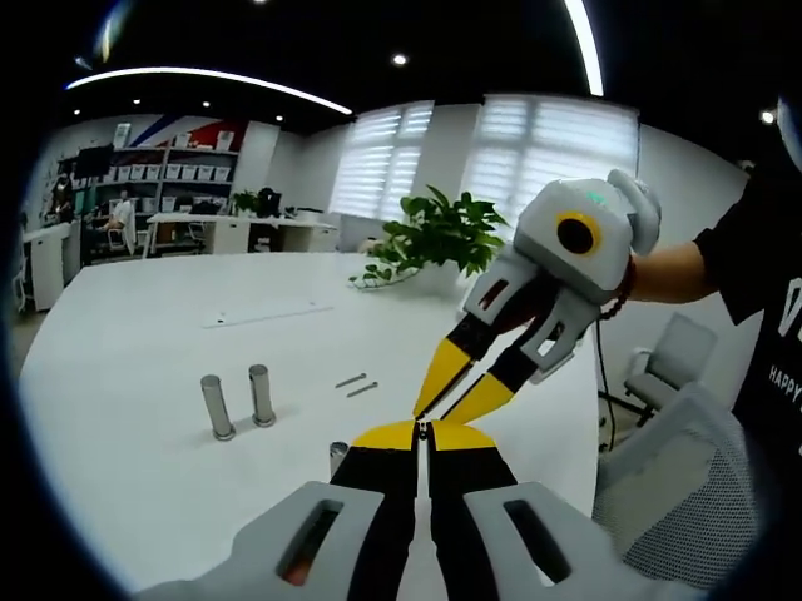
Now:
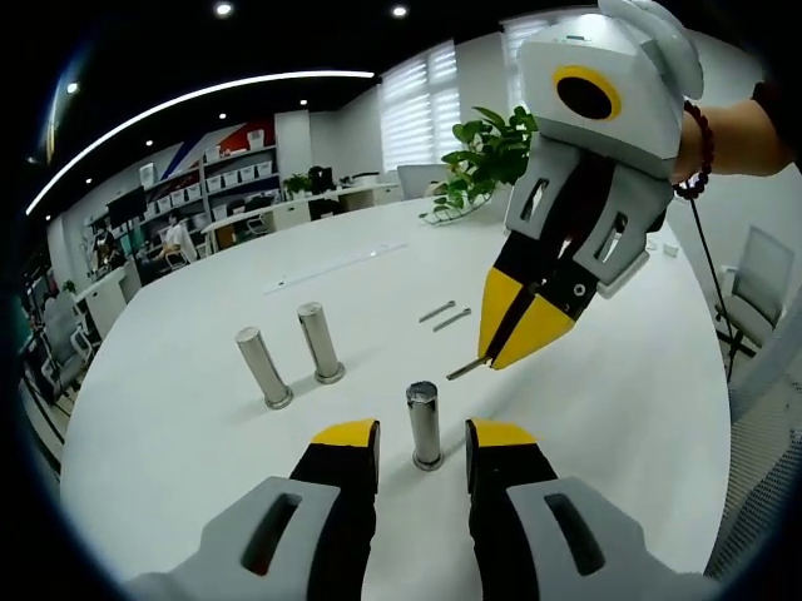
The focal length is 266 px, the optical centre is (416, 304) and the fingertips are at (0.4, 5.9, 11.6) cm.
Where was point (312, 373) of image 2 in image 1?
[250, 416]
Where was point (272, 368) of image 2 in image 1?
[223, 407]
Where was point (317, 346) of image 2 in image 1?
[260, 399]
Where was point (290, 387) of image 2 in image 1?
[233, 424]
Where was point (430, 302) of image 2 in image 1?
[346, 370]
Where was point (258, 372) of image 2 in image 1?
[212, 408]
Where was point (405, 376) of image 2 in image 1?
[325, 434]
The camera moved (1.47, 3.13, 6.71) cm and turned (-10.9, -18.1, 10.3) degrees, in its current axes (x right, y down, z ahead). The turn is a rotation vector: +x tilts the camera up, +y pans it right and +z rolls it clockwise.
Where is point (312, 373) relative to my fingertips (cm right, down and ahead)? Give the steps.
Match in image 1: (250, 416)
Lens distortion: too large to triangulate
Depth ≈ 21.0 cm
Right of the camera ≈ -8.9 cm
Down from the camera ≈ 5.9 cm
Offset = (right, down, depth) − fingertips = (-8.9, 5.9, 21.0) − (0.4, 5.9, 11.6) = (-9.3, 0.0, 9.4) cm
Is that point where the fingertips would close? no
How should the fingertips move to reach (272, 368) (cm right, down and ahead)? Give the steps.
Match in image 1: (223, 407)
Lens distortion: too large to triangulate
Depth ≈ 16.9 cm
Right of the camera ≈ -10.5 cm
Down from the camera ≈ 4.6 cm
Offset = (right, down, depth) − fingertips = (-10.5, 4.6, 16.9) − (0.4, 5.9, 11.6) = (-10.9, -1.3, 5.3) cm
Is that point where the fingertips would close? no
